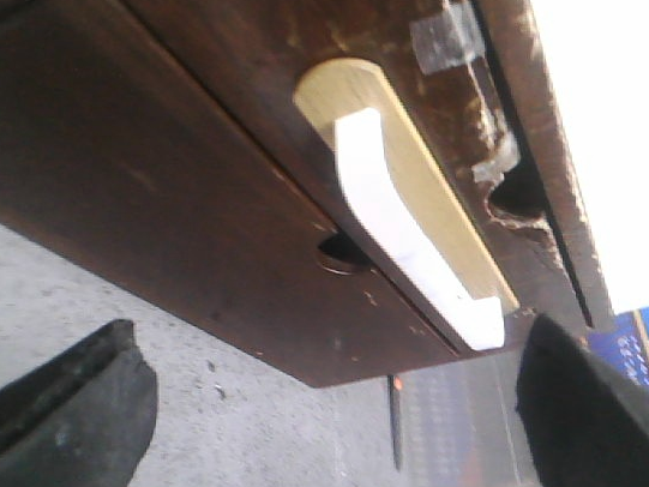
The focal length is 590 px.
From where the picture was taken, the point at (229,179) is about 21.5 centimeters away.
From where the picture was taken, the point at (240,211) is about 23.1 centimeters away.
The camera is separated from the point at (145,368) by 10.1 centimeters.
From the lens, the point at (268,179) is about 21.5 centimeters away.
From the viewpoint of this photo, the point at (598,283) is 31.1 centimeters away.
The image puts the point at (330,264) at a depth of 26.9 centimeters.
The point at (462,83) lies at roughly 17.8 centimeters from the camera.
